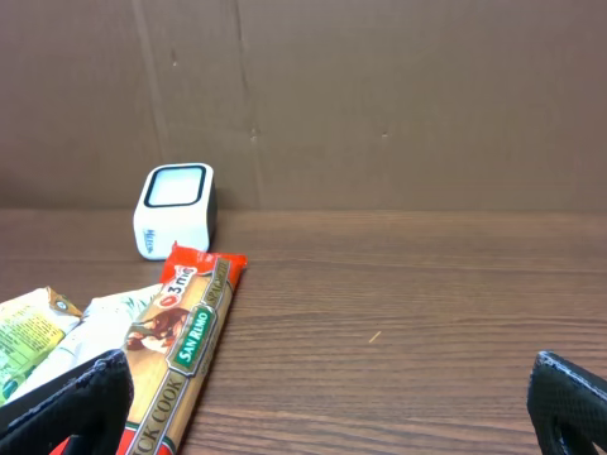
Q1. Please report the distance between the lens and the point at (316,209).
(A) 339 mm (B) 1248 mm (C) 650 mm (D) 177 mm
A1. C

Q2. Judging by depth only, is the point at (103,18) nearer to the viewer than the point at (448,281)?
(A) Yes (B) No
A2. B

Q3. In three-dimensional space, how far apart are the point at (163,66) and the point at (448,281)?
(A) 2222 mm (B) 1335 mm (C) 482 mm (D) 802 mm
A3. C

